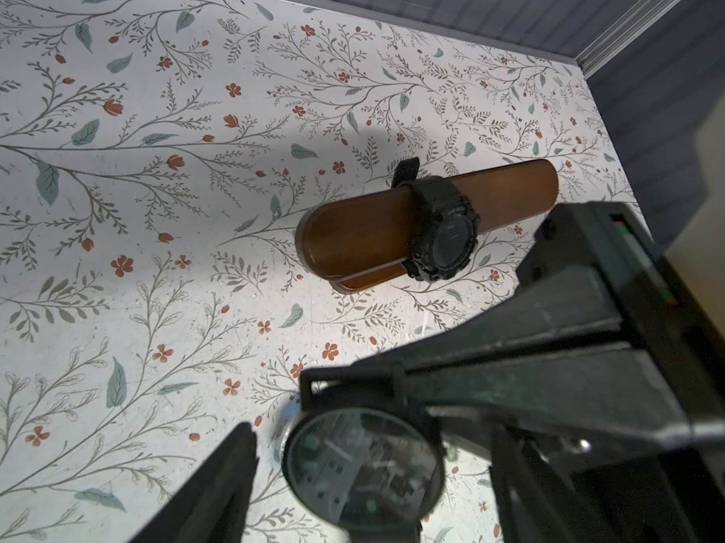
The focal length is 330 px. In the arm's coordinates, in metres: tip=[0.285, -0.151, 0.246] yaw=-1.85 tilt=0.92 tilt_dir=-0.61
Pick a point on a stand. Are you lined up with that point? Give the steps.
Stand: pixel (354, 235)
Going straight down, the gripper lands at: (367, 437)
Error right in the picture ~ 0.022 m (measured parallel to the ground, though from here the point appears left of the landing spot)
Error up in the picture ~ 0.093 m
Picture right, in the arm's axes = (cos(yaw), sin(yaw)) = (cos(-1.85), sin(-1.85)) = (-0.276, -0.961)
Picture up, in the arm's axes = (-sin(yaw), cos(yaw)) = (0.961, -0.276)
Move = error right * picture right + error up * picture up = 0.022 * (-0.276, -0.961) + 0.093 * (0.961, -0.276) = (0.083, -0.047) m
Target = tip + move = (0.285, -0.151) + (0.083, -0.047) = (0.368, -0.198) m
Length of the move = sqrt(0.083**2 + (-0.047)**2) = 0.095 m
Lined up (within 0.02 m)? 0.095 >= 0.02, so no
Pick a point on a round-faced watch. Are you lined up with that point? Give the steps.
Round-faced watch: pixel (362, 467)
Going straight down, the gripper lands at: (367, 437)
Error right in the picture ~ -0.006 m
Error up in the picture ~ -0.006 m
Picture right, in the arm's axes = (cos(yaw), sin(yaw)) = (cos(-1.85), sin(-1.85)) = (-0.276, -0.961)
Picture up, in the arm's axes = (-sin(yaw), cos(yaw)) = (0.961, -0.276)
Move = error right * picture right + error up * picture up = -0.006 * (-0.276, -0.961) + (-0.006) * (0.961, -0.276) = (-0.004, 0.007) m
Target = tip + move = (0.285, -0.151) + (-0.004, 0.007) = (0.281, -0.144) m
Length of the move = sqrt((-0.004)**2 + 0.007**2) = 0.008 m
Lined up (within 0.02 m)? 0.008 < 0.02, so yes
